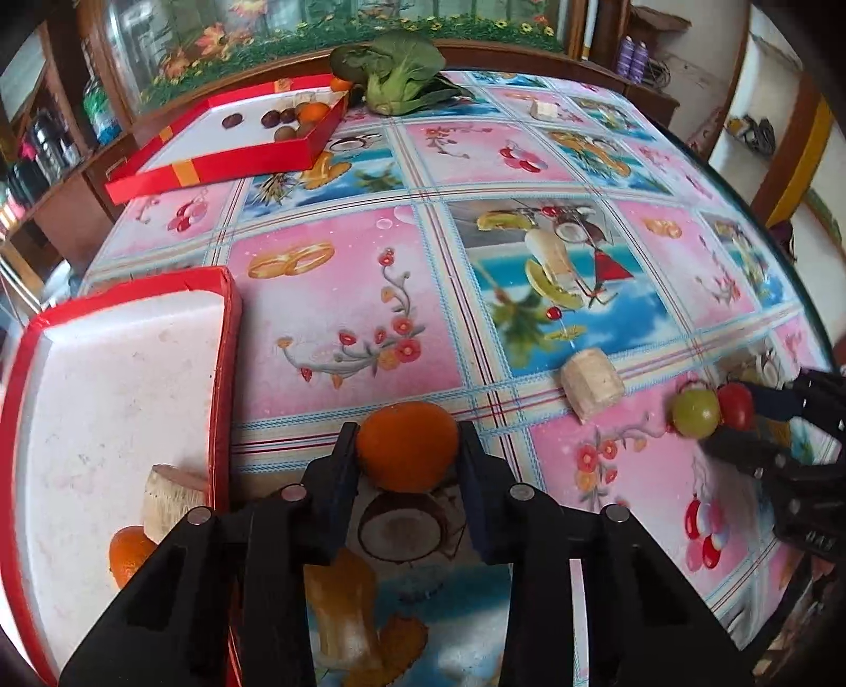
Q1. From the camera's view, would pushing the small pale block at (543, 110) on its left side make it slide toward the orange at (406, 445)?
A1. no

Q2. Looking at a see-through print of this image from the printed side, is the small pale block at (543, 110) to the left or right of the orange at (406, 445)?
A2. right

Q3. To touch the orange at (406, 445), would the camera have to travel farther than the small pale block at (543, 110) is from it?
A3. no

